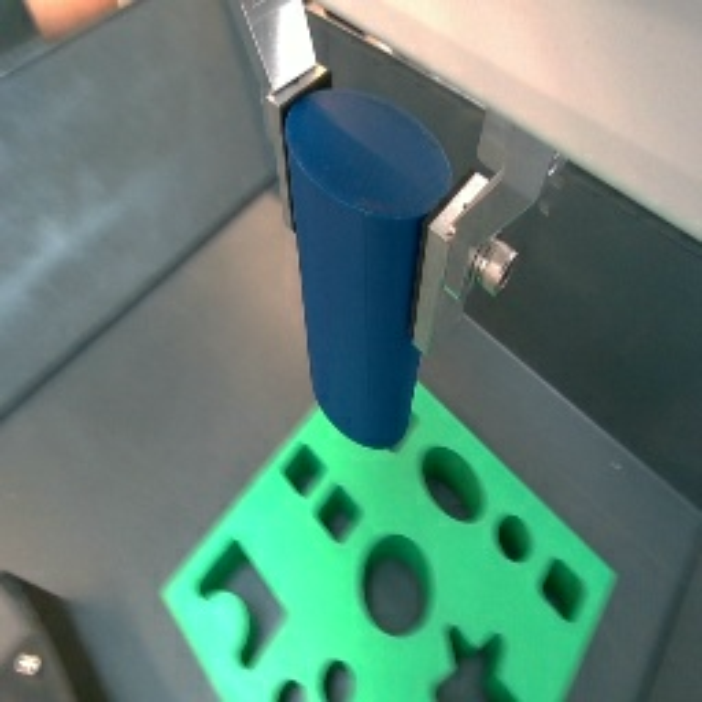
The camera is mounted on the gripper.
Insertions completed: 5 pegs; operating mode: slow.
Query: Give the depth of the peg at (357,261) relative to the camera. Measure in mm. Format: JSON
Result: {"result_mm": 119}
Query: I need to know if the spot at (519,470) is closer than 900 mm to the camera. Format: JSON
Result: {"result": true}
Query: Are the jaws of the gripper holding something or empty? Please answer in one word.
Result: Holding
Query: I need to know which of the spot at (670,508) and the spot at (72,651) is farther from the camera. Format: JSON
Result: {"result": "spot at (670,508)"}
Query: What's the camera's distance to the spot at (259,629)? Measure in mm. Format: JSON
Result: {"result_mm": 326}
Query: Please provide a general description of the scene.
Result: A metal two-jaw gripper is holding a dark blue, oval-ended peg. Beneath it, a green board with cut-outs of various shapes, including round, square and irregular ones, rests on a grey surface. Grey panels surround the area.
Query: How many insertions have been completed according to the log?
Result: According to the log, 5 pegs have been inserted.
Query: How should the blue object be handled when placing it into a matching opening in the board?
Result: It should be kept upright, rotated so that its oval profile aligns with the matching opening, and lowered gently without being forced.
